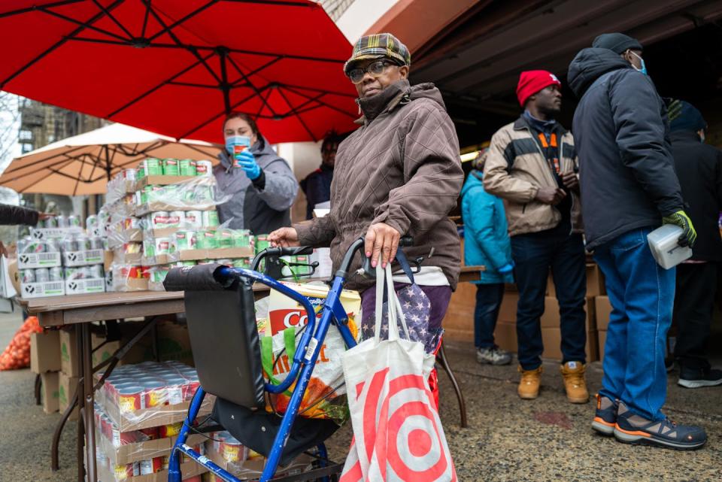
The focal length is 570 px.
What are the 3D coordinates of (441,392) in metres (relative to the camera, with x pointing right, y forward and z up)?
(0.60, 4.18, -1.12)

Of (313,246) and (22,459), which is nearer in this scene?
(313,246)

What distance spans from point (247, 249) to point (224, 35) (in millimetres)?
2044

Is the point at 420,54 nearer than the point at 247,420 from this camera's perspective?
No

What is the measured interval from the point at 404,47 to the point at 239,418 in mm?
1545

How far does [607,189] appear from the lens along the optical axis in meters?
2.93

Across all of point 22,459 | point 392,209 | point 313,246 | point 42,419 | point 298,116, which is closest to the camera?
point 392,209

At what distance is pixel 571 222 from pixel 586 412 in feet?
3.89

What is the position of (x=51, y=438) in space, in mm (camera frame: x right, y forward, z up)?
(-2001, 3668, -1274)

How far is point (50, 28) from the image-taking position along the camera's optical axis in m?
4.02

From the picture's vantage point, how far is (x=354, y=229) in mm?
2184

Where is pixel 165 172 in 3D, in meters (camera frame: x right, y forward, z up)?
(-1.14, 3.31, 0.40)

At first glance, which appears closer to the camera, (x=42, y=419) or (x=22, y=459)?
(x=22, y=459)

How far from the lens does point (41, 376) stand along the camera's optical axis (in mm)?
4371

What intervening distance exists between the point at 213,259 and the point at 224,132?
50.1 inches

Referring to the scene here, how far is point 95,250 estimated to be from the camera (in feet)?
12.5

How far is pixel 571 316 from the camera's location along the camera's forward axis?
3.70 m

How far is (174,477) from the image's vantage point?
82.0 inches

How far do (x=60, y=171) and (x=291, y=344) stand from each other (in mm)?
8442

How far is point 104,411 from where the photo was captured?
2.68 meters

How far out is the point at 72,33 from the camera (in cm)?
417

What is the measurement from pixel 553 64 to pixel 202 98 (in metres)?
3.97

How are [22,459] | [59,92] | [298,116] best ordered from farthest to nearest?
[298,116] → [59,92] → [22,459]
